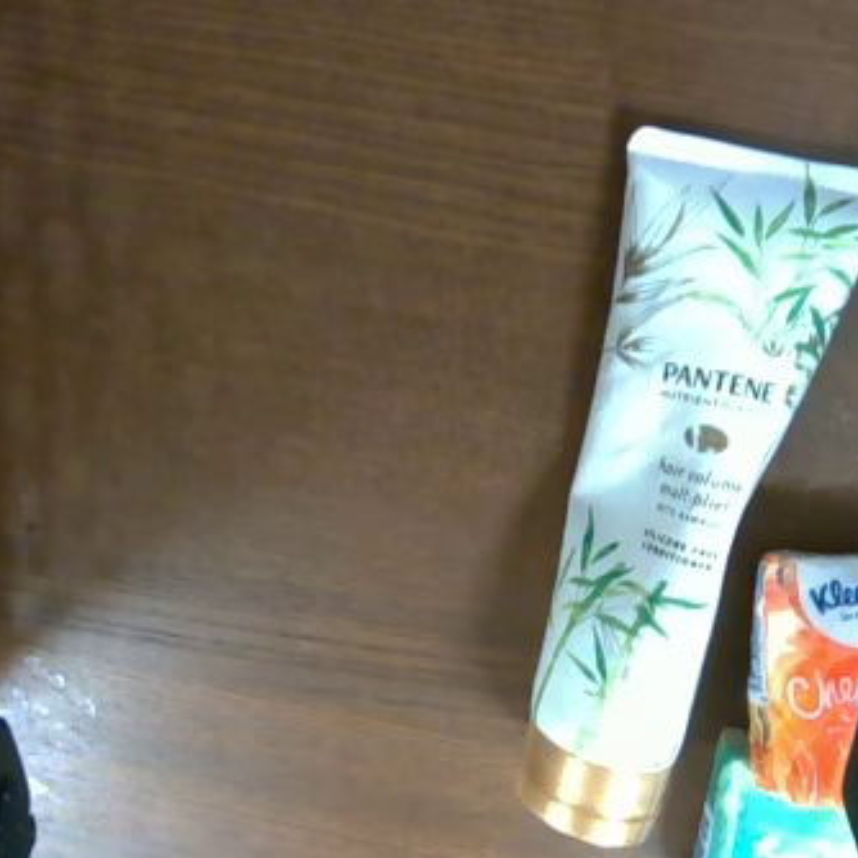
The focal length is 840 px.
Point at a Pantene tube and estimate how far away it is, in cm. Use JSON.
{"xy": [751, 222], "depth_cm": 23.4}
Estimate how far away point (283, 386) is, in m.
0.285
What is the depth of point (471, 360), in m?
0.275
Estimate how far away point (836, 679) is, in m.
0.255
